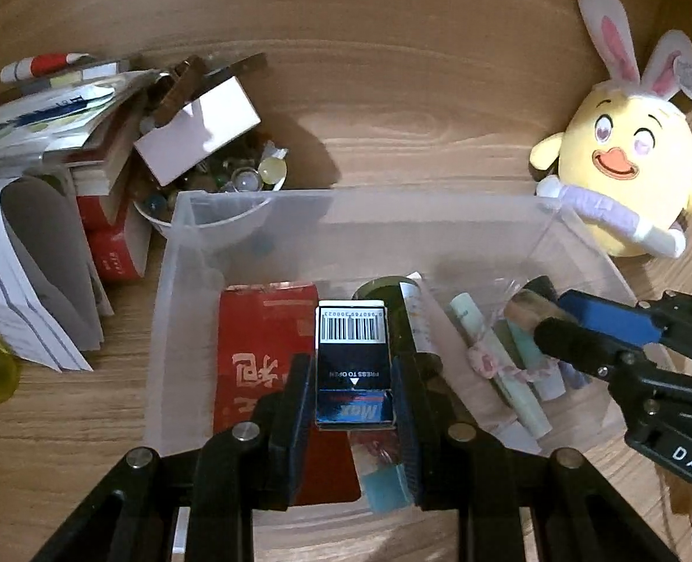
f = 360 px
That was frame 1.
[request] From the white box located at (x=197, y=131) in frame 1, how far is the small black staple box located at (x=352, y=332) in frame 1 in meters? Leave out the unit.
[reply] 0.146
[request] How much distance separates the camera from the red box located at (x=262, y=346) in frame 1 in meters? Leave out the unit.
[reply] 0.169
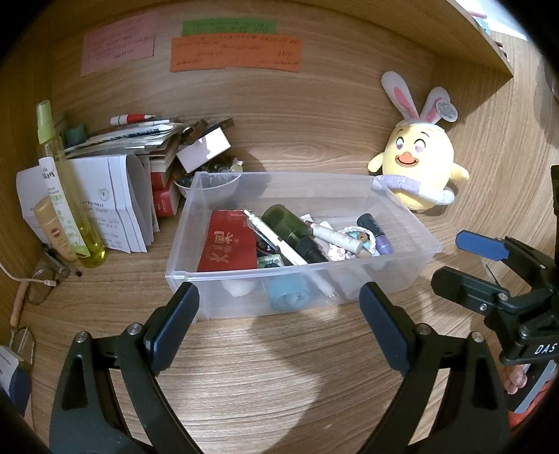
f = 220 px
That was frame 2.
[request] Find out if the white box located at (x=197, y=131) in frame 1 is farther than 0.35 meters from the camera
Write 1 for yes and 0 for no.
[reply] 0
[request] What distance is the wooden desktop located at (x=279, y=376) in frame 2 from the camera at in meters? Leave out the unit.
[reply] 0.149
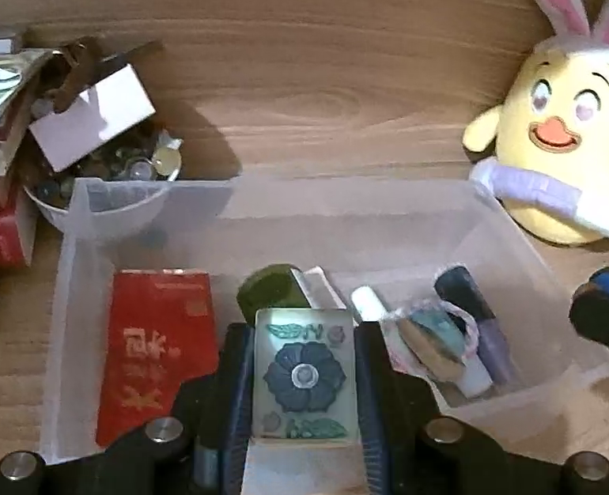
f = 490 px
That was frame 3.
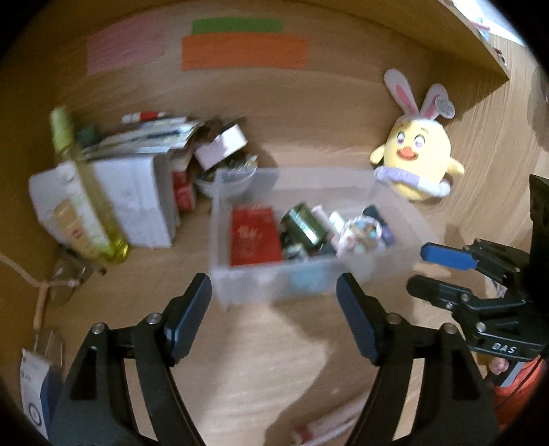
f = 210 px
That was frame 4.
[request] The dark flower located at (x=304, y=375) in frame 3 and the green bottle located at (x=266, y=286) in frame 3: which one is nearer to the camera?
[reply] dark flower
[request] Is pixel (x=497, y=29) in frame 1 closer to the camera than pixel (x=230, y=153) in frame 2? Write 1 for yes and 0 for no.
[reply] 1
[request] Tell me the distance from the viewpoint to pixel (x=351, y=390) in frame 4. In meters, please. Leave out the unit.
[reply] 0.147
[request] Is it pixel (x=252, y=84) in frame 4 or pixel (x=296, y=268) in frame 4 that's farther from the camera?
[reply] pixel (x=252, y=84) in frame 4
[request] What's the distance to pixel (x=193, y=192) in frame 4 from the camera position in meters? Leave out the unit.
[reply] 0.308
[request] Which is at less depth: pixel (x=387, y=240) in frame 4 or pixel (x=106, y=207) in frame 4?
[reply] pixel (x=106, y=207) in frame 4
